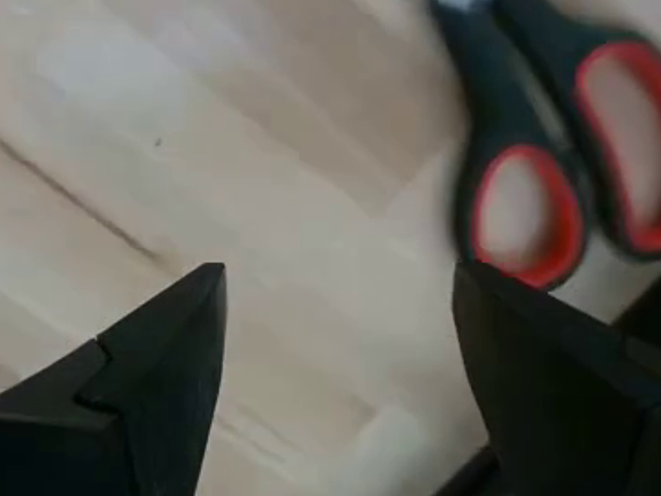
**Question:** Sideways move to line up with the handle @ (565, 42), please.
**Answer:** 6.2 centimeters right.

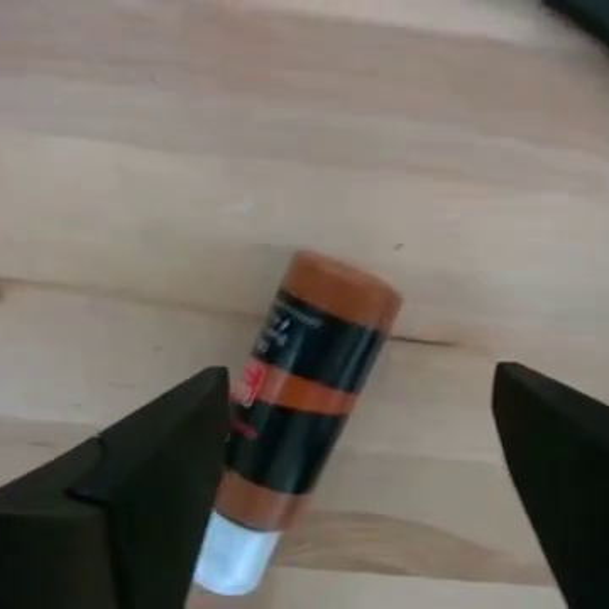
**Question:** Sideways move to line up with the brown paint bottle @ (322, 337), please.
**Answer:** 1.1 centimeters left.

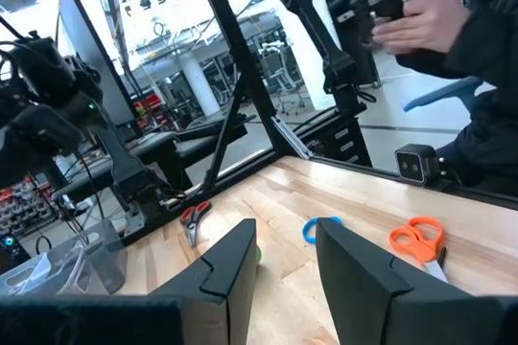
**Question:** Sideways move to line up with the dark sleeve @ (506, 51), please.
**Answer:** 29.0 centimeters right.

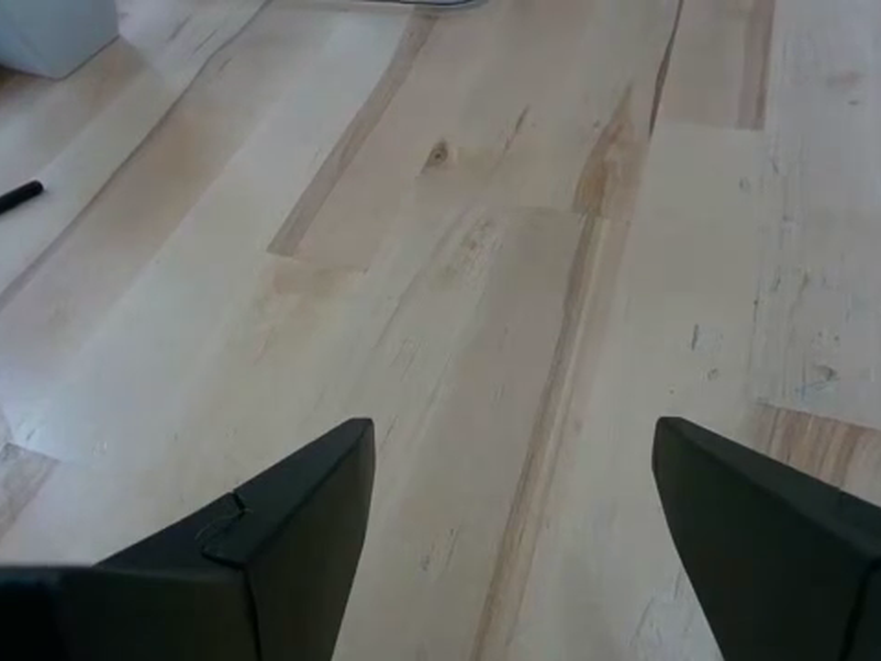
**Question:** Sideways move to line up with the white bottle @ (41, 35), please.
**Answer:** 22.8 centimeters left.

